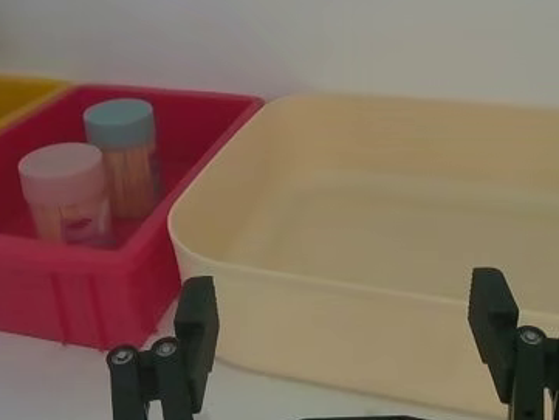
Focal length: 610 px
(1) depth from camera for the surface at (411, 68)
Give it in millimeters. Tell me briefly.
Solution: The z-distance from the camera to the surface at (411, 68) is 477 millimeters.
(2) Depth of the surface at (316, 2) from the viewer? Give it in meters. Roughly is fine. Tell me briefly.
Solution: From where the picture was taken, the surface at (316, 2) is about 0.47 meters away.
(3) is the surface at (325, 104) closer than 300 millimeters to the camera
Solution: No.
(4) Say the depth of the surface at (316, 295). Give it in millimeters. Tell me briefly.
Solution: Measured from the camera, the surface at (316, 295) is 280 millimeters away.
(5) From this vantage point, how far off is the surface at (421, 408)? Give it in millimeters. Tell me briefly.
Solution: The depth of the surface at (421, 408) is 308 millimeters.
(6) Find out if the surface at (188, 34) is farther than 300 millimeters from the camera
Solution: Yes.
